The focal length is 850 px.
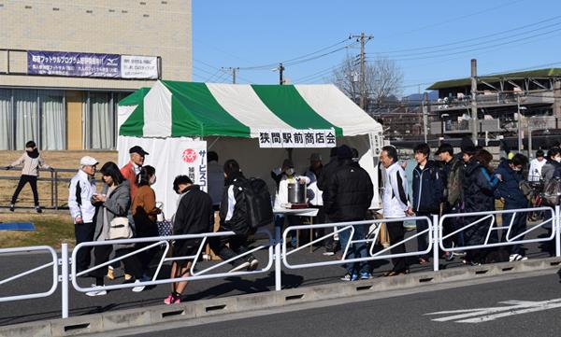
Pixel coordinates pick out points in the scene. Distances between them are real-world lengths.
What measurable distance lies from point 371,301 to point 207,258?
191 inches

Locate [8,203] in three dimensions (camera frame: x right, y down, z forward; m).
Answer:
(-7.29, 0.93, 22.83)

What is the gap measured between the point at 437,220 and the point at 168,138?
582 cm

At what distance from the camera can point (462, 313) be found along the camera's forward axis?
949cm

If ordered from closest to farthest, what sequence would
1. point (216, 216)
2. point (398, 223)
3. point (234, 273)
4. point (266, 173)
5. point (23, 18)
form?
point (234, 273)
point (398, 223)
point (216, 216)
point (266, 173)
point (23, 18)

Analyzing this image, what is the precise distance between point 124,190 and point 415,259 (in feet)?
18.2

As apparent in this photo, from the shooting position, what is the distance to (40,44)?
3306 centimetres

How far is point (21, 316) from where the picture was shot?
9.77 m

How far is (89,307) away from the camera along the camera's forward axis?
33.9ft

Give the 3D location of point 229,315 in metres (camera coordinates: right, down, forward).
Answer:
(-0.59, 1.72, 9.91)

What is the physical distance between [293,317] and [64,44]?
26.1 meters

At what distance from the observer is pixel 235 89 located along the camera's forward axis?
17.7m

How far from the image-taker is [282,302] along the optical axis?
10562 mm

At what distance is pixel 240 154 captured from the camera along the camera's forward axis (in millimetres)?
18391

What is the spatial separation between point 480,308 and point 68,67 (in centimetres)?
2654

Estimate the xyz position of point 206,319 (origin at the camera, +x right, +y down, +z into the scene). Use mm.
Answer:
(-846, 1724, 9688)

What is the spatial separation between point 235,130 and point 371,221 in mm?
5018

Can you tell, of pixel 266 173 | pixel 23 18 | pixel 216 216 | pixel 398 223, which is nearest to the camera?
pixel 398 223

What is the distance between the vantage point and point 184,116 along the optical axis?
622 inches

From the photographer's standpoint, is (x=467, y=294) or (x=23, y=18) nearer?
(x=467, y=294)

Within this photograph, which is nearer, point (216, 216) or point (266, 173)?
point (216, 216)

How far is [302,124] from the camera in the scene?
1695cm
